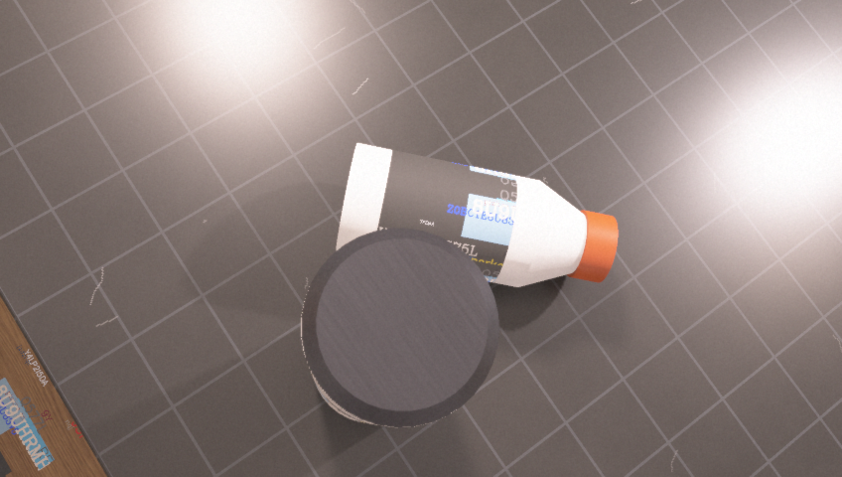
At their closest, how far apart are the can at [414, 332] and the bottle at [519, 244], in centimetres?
~1.3 centimetres.
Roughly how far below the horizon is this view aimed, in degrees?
~74°.
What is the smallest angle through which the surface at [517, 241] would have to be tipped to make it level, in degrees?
~27°.
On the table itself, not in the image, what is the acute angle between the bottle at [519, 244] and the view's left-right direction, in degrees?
~10°.
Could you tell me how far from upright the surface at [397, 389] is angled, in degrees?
~90°.
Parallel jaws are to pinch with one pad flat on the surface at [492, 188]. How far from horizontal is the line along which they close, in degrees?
~66°.
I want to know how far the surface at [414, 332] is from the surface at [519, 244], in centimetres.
~11.4 centimetres.
